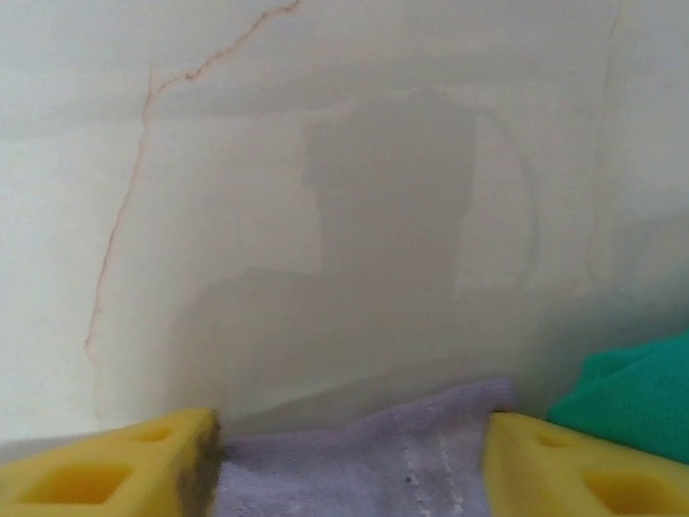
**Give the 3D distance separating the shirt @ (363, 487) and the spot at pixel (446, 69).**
7.6 centimetres

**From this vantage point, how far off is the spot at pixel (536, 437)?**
8.0 centimetres

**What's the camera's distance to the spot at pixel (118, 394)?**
9.8 centimetres

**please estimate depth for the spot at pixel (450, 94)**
8.4 centimetres

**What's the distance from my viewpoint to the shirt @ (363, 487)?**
9.7 centimetres

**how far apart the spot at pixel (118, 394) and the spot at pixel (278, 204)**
4.7 centimetres

